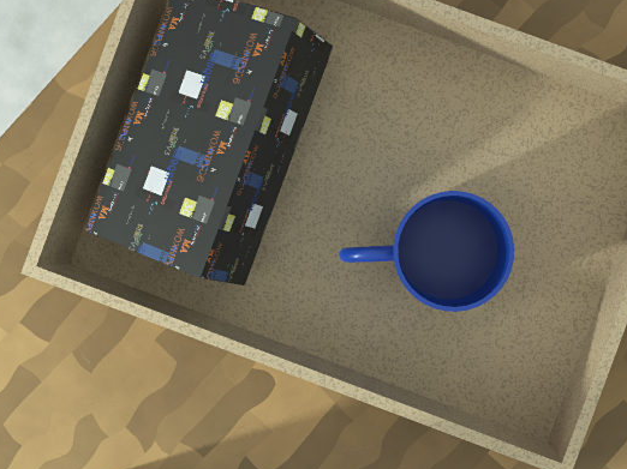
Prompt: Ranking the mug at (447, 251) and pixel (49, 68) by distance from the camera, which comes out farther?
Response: Pixel (49, 68)

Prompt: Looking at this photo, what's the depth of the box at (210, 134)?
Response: 69.6 cm

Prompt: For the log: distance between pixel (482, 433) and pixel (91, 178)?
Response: 32.0 cm

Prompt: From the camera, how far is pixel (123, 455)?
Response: 78.5 cm

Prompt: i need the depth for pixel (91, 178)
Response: 76.1 cm

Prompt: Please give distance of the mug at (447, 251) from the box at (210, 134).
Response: 18.9 cm

